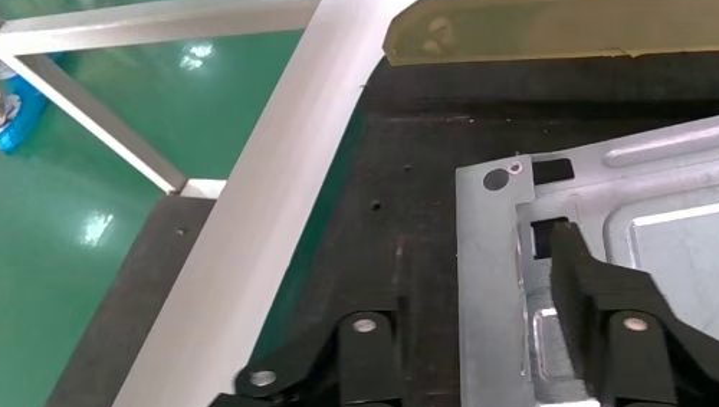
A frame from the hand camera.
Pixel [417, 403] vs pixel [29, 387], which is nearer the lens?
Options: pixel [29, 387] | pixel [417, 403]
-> pixel [417, 403]
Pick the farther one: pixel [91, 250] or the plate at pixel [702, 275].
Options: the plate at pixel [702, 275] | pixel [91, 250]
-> pixel [91, 250]
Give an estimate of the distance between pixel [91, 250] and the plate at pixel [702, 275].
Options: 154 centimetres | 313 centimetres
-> 154 centimetres
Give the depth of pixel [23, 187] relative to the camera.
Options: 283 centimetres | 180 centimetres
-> 180 centimetres
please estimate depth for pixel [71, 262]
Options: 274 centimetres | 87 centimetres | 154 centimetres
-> 154 centimetres
